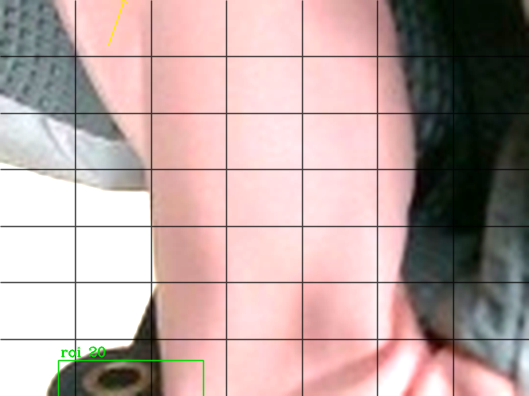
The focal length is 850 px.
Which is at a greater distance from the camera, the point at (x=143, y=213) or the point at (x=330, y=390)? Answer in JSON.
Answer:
{"result": "point at (x=143, y=213)"}
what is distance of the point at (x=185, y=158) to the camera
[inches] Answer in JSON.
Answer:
{"result_in": 2.5}
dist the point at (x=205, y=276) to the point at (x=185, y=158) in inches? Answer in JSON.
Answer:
{"result_in": 0.3}
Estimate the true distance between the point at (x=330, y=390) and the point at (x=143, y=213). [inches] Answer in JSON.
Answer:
{"result_in": 9.7}
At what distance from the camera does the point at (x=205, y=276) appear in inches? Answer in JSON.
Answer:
{"result_in": 2.5}
